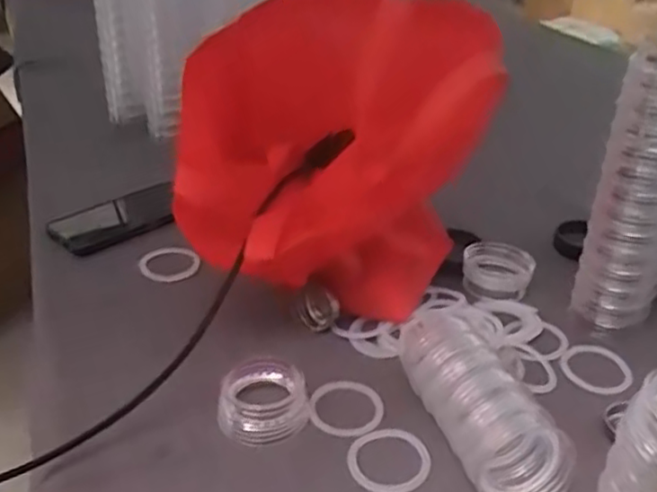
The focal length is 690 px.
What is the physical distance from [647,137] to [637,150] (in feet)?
0.05

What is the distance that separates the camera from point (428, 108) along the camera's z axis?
0.52 m

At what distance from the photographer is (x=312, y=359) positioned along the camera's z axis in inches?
23.76

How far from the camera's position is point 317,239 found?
1.762 ft

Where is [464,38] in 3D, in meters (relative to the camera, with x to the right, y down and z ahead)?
(0.121, -0.185, 0.608)

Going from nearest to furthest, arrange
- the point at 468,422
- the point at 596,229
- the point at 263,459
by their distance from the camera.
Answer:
the point at 468,422, the point at 263,459, the point at 596,229

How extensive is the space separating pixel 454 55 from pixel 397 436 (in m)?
0.34

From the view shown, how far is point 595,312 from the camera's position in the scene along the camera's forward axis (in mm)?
625

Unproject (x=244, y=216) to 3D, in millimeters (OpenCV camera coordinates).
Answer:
(-68, -24, 557)

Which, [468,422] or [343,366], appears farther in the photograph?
[343,366]

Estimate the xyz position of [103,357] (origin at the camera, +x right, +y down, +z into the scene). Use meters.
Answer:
(-0.231, 0.115, 0.712)

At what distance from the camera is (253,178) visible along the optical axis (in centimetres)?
56.3

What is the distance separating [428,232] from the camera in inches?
23.77

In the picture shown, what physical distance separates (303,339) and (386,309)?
84 mm

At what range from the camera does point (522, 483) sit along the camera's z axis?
1.509ft

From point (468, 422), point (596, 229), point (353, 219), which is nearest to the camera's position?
point (468, 422)

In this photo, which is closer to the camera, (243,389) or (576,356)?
(243,389)

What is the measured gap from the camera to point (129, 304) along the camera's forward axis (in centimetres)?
69.3

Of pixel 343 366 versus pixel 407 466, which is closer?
pixel 407 466

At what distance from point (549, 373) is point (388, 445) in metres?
0.17

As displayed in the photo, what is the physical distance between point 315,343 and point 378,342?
5.7cm

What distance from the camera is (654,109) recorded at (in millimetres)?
534

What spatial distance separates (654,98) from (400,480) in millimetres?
349
